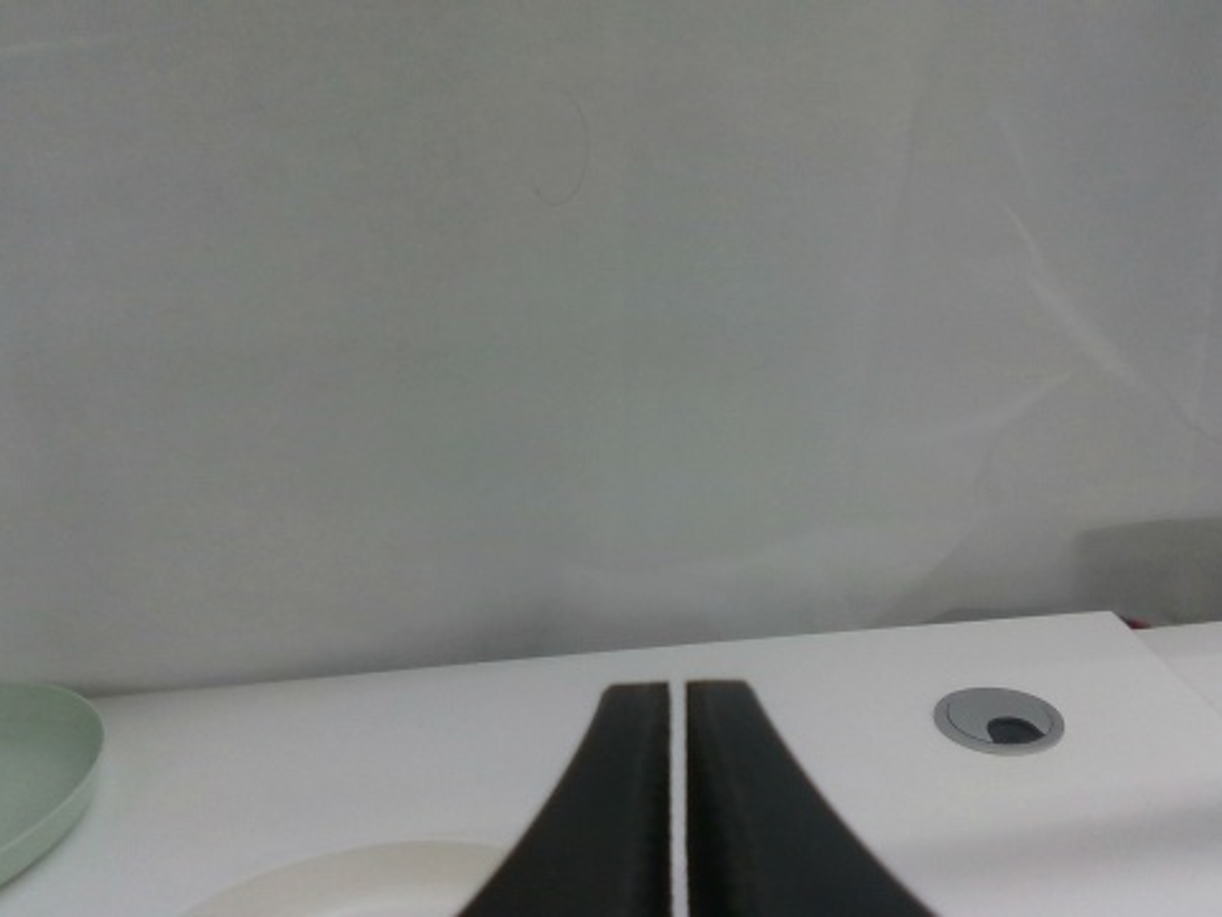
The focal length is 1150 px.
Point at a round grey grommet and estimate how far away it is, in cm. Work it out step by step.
Location: (1001, 722)
Endpoints: (935, 720), (1060, 720)
Span in the image = 1060 - 935 = 125 px
Physical span ≈ 5.7 cm
Depth = focal length × physical span / span in the image = 1150 × 5.7 / 125 = 52.4 cm
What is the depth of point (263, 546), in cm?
59.9
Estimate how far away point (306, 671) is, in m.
0.624
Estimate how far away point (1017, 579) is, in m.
0.674
